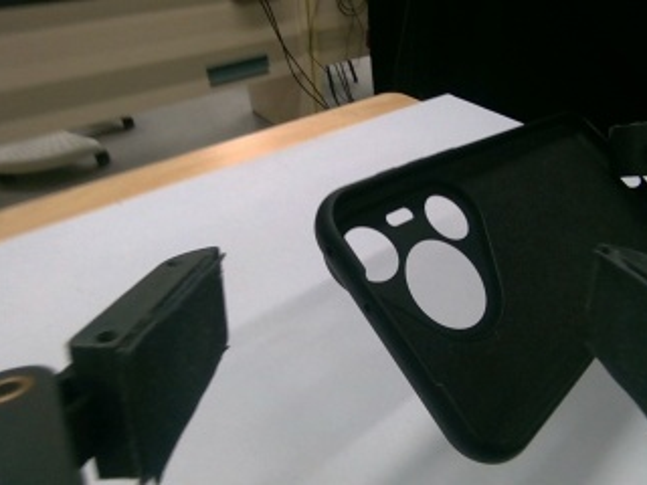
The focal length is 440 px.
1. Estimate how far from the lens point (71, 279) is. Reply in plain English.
The distance between the lens and point (71, 279) is 32.2 centimetres.
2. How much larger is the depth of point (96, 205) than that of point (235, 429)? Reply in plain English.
The additional distance from the camera to point (96, 205), beyond point (235, 429), is 21.4 centimetres.
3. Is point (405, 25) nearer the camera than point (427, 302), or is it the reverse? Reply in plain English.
Between point (405, 25) and point (427, 302), the one closer to the camera is point (427, 302).
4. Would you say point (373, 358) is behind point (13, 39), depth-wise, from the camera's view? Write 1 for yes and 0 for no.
0
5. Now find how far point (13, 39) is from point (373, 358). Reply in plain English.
The actual distance between point (373, 358) and point (13, 39) is close to 130.6 centimetres.
